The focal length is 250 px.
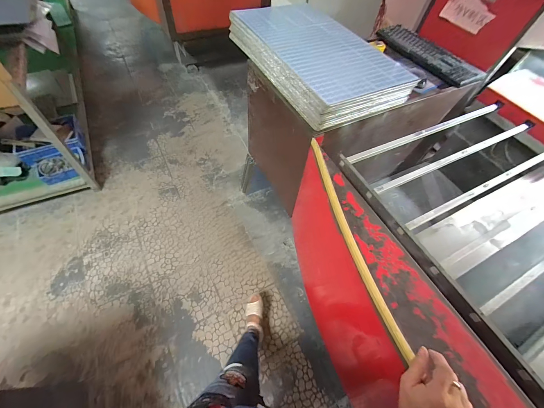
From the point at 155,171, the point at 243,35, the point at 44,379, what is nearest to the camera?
the point at 243,35

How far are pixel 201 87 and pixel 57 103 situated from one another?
3.959 ft

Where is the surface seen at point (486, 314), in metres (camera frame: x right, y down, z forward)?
(0.394, 0.203, 0.454)

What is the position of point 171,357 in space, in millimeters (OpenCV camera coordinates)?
(-482, 732, 1175)

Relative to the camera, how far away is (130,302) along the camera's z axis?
1.30 meters

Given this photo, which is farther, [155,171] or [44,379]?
[155,171]

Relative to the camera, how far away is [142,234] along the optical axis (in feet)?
4.97

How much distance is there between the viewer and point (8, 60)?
118.4 cm

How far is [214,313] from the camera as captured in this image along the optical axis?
1.30m

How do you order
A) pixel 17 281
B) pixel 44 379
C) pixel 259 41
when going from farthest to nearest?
pixel 17 281 > pixel 44 379 > pixel 259 41

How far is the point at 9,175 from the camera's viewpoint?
1.46 m

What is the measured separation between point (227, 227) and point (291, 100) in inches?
39.91

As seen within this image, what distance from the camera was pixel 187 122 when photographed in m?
2.15

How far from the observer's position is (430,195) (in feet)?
4.30

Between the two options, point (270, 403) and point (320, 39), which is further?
point (270, 403)

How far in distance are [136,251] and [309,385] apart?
3.822 ft

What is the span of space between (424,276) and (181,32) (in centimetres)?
262.1

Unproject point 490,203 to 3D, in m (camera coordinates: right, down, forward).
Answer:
(0.911, -0.001, 1.030)

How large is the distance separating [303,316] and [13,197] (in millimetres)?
1874

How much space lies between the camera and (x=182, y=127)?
82.77 inches

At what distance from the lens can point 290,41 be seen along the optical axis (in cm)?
81.6

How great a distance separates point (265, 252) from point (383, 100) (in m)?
1.06

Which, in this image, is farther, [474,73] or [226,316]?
[226,316]
